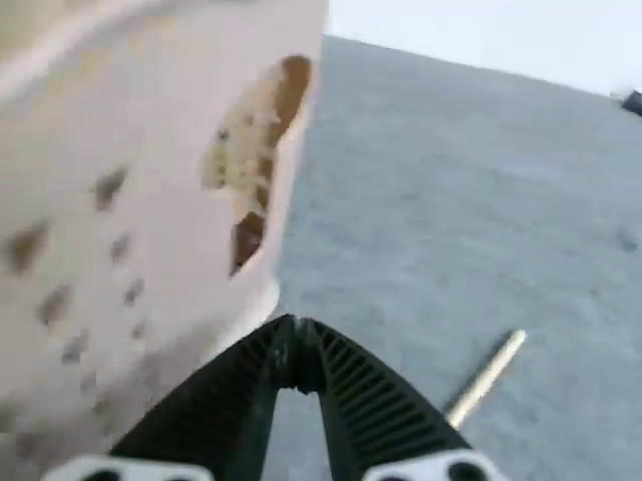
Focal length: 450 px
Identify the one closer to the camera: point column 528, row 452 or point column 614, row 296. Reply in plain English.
Point column 528, row 452 is closest.
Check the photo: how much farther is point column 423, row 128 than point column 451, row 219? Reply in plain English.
Point column 423, row 128 is 6.1cm farther back.
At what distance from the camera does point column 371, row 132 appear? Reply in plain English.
Looks like 32.3cm.
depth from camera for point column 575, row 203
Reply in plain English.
Around 32.3cm.
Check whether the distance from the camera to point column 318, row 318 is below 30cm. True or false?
true
